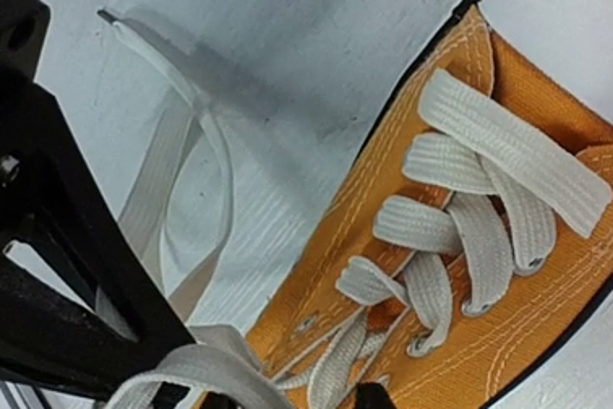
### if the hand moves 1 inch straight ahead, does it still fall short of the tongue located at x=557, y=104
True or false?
true

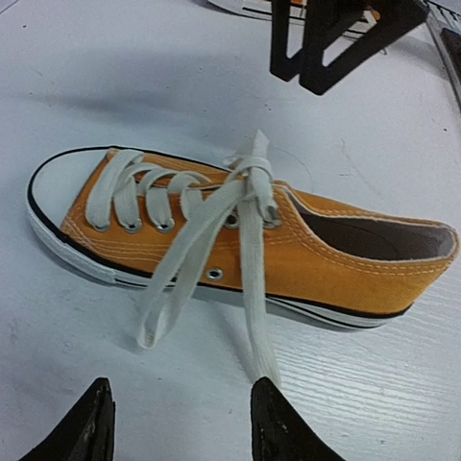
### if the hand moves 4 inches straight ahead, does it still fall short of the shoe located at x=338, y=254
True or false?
false

